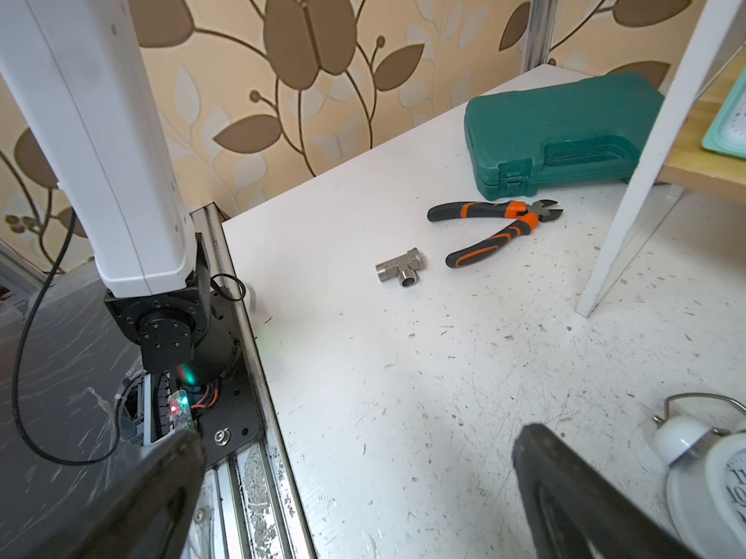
fingertip plane to the metal tee fitting located at (401, 266) ... 27.0 cm
L/R offset to the metal tee fitting located at (401, 266) ... right: 5.3 cm
